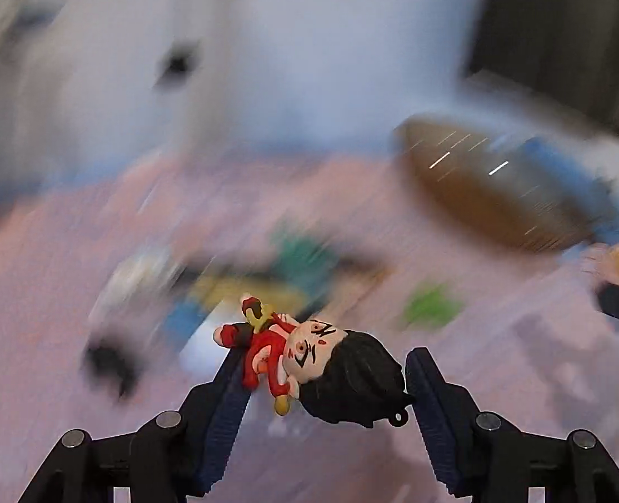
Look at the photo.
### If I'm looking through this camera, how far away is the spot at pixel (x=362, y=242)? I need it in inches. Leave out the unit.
12.1

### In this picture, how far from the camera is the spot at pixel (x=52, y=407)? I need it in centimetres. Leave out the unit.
14.7

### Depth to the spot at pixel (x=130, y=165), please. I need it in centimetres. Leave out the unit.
31.5

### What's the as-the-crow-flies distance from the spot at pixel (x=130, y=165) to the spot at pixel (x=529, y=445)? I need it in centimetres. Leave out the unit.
37.6

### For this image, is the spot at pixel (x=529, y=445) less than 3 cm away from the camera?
no

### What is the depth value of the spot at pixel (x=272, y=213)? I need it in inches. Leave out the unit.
12.4

